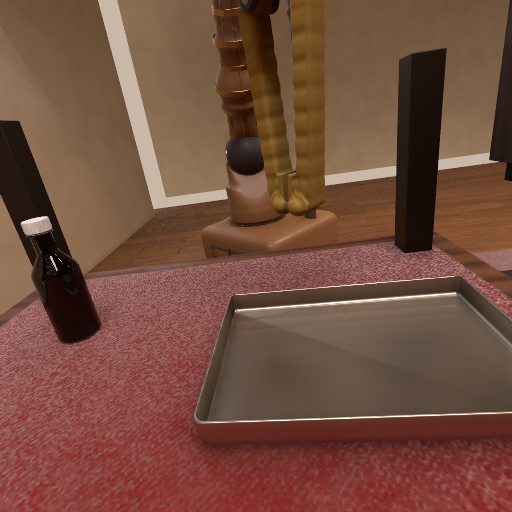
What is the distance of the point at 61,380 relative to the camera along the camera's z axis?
38.9 cm

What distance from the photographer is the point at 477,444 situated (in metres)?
0.248

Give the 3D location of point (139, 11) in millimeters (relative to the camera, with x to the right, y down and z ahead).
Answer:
(-1839, -3860, 5015)

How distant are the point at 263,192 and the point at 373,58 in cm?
548.7

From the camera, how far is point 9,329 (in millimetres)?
528

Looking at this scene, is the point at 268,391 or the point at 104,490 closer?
the point at 104,490

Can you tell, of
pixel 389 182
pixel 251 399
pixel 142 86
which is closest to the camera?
pixel 251 399

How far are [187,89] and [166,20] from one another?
101.0 centimetres

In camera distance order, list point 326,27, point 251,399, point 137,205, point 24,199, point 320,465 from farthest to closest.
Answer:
point 326,27
point 137,205
point 24,199
point 251,399
point 320,465

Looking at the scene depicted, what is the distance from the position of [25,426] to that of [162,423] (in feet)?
0.493

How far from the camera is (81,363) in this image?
0.415 meters

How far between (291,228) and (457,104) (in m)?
6.109

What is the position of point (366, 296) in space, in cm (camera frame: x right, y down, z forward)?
(15.7, 5.7, 45.0)

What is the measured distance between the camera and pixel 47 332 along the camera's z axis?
0.501 meters

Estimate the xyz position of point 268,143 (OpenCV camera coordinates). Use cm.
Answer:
(1.3, -11.6, 32.8)

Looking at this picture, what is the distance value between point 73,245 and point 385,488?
304.5 centimetres

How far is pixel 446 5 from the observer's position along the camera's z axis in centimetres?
492.3

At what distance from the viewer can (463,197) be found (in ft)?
11.263

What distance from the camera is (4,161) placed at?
53.4 centimetres

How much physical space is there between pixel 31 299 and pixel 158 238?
3.075m

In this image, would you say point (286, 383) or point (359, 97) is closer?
point (286, 383)

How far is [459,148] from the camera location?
5.709 metres

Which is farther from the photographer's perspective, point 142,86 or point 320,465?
point 142,86
